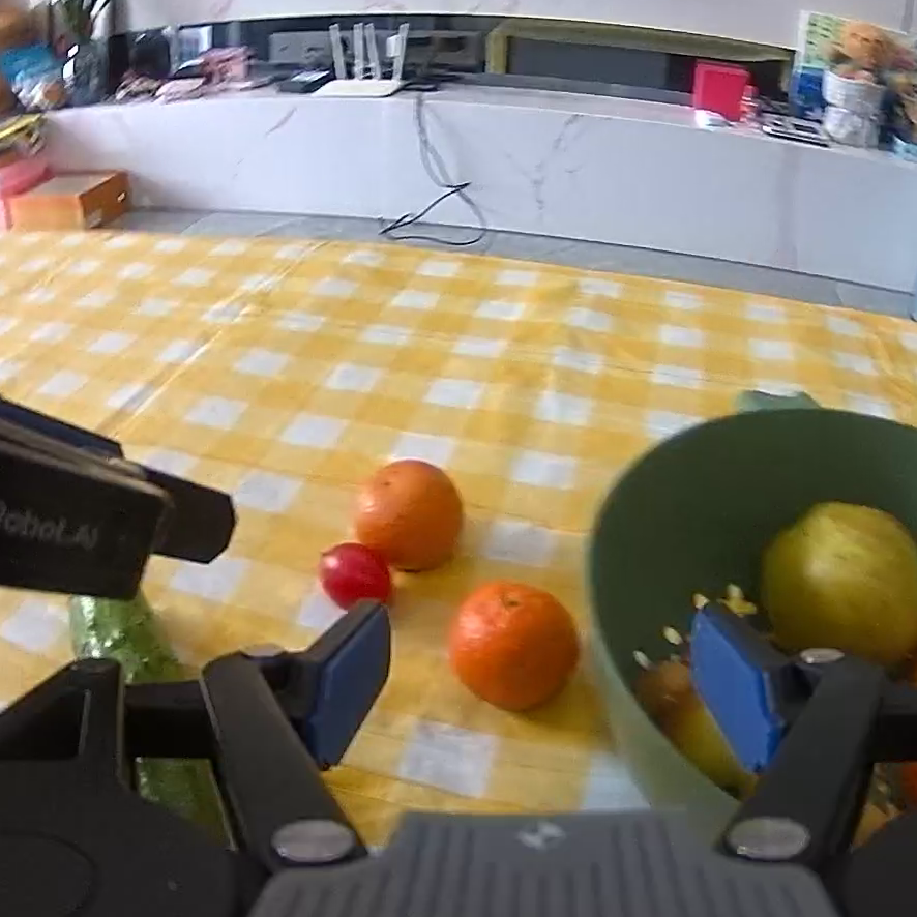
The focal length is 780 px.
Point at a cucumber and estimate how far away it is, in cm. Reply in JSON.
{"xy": [120, 630], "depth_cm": 23.6}
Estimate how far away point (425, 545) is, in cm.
31.1
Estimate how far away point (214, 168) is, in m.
1.823
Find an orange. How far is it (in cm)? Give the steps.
Position in the image: (511, 644)
Edges: (461, 605), (564, 682)
Size in pixels = √((564 − 461)² + (682 − 605)²) = 129 px
Physical size ≈ 4.5 cm
Distance = focal length × physical size ÷ size in pixels = 780 × 4.5 ÷ 129 = 27.2 cm
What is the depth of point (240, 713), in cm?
7.7
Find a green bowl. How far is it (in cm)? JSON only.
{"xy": [696, 513], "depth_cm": 28.8}
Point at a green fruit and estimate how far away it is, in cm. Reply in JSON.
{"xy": [845, 579], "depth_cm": 25.8}
